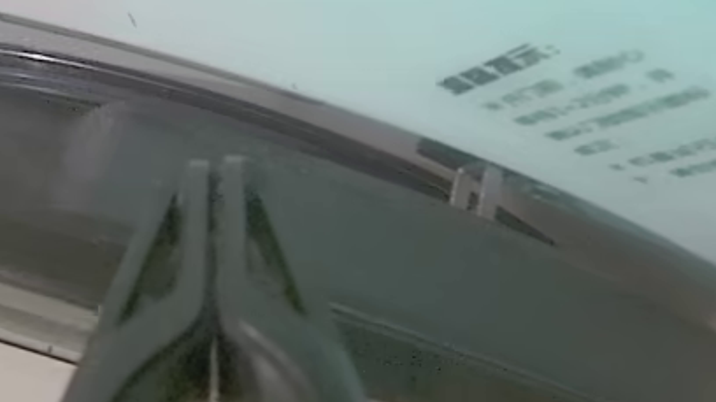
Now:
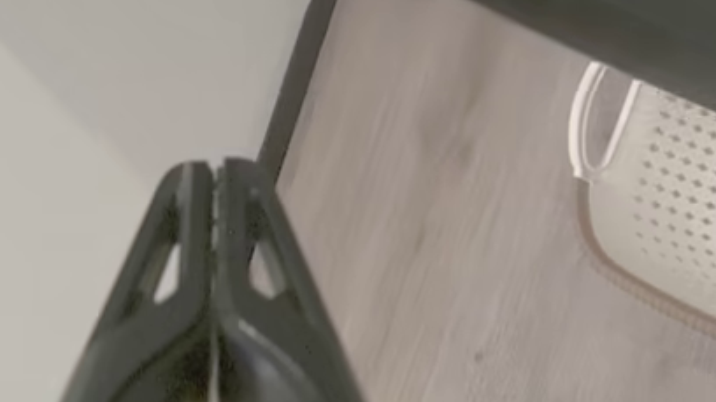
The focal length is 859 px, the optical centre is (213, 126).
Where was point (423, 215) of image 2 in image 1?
out of view
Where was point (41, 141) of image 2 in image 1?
out of view
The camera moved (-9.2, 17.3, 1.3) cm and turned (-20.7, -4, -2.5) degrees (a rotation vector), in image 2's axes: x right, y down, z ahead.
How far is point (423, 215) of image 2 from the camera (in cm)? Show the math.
Same point in image 1: out of view, so can't triangulate
Depth by eye ≈ 105.8 cm
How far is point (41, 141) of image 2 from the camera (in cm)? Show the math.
Same point in image 1: out of view, so can't triangulate
Depth by eye ≈ 125.2 cm
